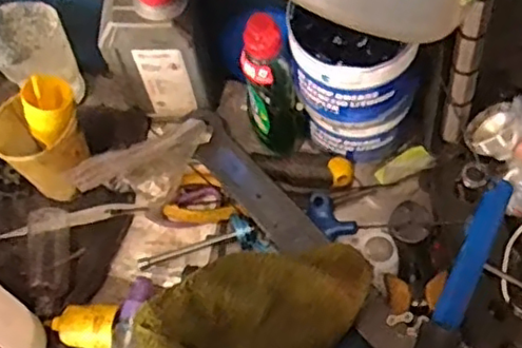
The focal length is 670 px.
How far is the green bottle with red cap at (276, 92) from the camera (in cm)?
59.3
